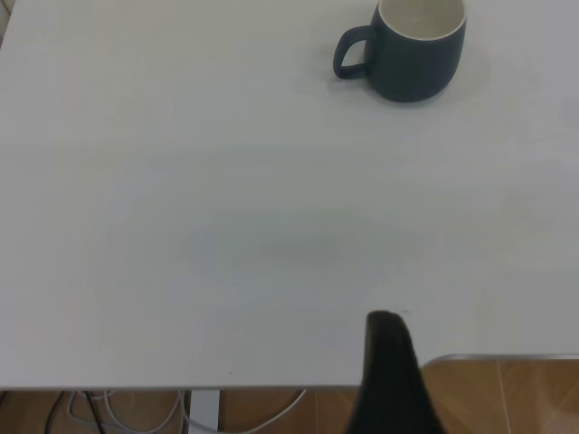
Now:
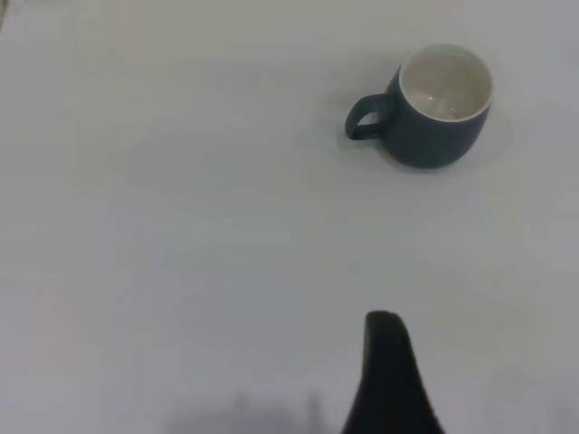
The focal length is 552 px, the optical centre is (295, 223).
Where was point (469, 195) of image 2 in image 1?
[454, 124]
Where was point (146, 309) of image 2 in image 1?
[153, 237]
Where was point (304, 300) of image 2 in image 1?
[304, 223]
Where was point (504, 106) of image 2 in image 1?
[481, 47]
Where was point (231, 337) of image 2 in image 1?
[236, 258]
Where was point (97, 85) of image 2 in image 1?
[101, 49]
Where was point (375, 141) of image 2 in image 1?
[363, 82]
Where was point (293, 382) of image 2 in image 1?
[297, 295]
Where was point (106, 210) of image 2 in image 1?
[113, 153]
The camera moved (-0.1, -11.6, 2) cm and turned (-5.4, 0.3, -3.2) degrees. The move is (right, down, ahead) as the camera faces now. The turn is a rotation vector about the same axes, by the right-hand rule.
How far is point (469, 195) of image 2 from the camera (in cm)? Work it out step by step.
In image 1: (454, 124)
Lens distortion: small
Without the rotation = (454, 124) rotated by (5.4, -0.3, 3.2) degrees = (461, 79)
Parallax in y = 79 - 195 = -116 px
Pixels from centre = 79 - 223 = -144 px
Depth = (focal length * move down - pixels from centre * move ahead) / parallax = (552 * (-11.6) - (-144) * 2) / (-116) = (-6403.2 - (-288)) / (-116) = -6115.2 / (-116) = 52.7 cm
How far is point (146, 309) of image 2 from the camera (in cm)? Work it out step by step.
In image 1: (153, 237)
Lens distortion: small
Without the rotation = (153, 237) rotated by (5.4, -0.3, 3.2) degrees = (150, 177)
Parallax in y = 177 - 309 = -132 px
Pixels from centre = 177 - 223 = -46 px
Depth = (focal length * move down - pixels from centre * move ahead) / parallax = (552 * (-11.6) - (-46) * 2) / (-132) = (-6403.2 - (-92)) / (-132) = -6311.2 / (-132) = 47.8 cm
